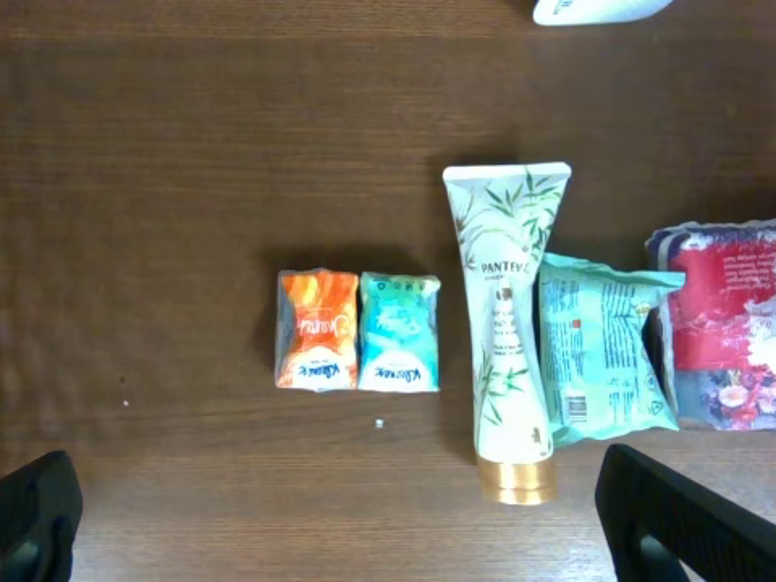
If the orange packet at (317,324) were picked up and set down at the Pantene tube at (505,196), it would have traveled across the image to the right.
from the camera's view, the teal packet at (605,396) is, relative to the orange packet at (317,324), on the right.
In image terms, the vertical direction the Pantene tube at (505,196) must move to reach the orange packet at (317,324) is down.
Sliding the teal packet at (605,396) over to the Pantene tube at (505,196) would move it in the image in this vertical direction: up.
